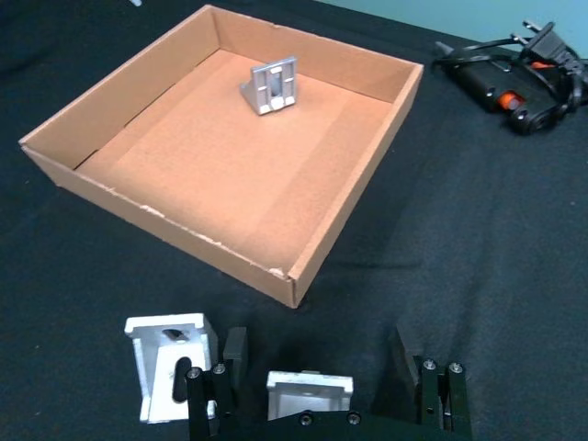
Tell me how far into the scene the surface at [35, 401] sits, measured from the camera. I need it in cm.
Roughly 18.2 cm.
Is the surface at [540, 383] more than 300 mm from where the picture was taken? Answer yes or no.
No.
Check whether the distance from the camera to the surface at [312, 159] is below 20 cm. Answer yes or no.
No.
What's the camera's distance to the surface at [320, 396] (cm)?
Roughly 17.0 cm.
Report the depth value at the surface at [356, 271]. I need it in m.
Roughly 0.221 m.
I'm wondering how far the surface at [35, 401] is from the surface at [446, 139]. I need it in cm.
Roughly 31.3 cm.
